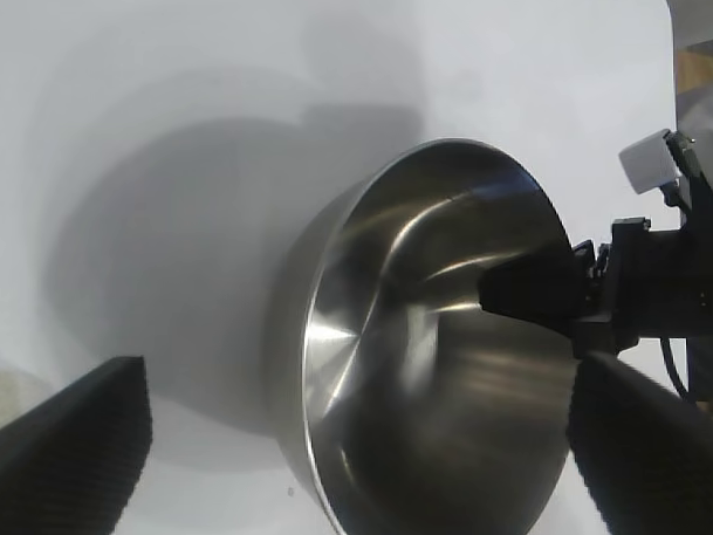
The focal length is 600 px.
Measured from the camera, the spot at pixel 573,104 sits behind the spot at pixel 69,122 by 25.7 cm.
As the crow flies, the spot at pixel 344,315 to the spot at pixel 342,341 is 1.6 cm.
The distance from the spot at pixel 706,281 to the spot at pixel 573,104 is 30.8 cm.
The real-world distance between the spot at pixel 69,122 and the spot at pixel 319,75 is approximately 15.7 cm.
